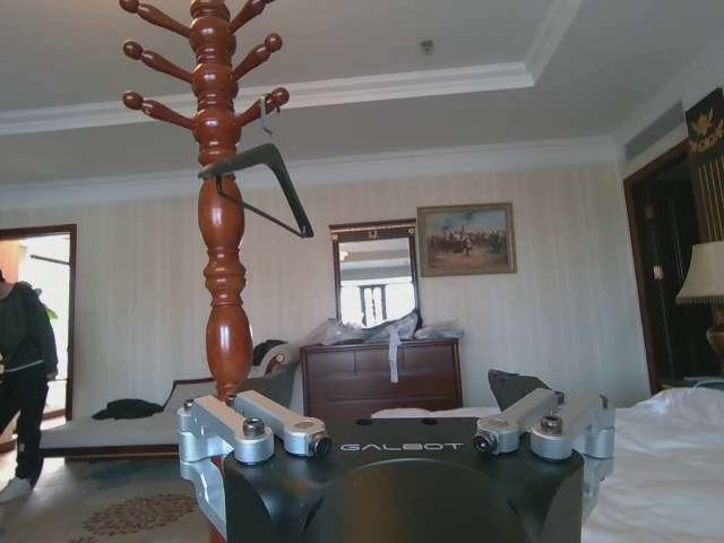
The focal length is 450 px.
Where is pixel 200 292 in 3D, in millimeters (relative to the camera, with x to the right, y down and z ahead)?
(-1448, 131, 3939)

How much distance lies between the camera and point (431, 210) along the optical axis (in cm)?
389.1

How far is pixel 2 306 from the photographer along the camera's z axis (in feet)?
9.96

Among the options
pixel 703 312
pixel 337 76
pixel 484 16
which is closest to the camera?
pixel 484 16

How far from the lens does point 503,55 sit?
2.81 metres

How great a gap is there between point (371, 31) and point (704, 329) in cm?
324.7

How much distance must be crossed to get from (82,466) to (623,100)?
5065 mm

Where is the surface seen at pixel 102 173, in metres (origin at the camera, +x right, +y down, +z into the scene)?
(-2.338, -0.928, 3.947)

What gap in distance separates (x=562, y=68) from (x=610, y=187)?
146.1cm

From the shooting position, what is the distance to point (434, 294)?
3.81 m

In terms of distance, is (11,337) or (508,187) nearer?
(11,337)

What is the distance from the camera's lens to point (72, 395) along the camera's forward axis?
388.8 centimetres

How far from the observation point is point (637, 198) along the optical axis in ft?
12.06

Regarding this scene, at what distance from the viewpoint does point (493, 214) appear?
385.7 cm

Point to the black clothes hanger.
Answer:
[258,187]

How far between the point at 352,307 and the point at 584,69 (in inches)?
93.96

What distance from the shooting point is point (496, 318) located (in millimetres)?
3754
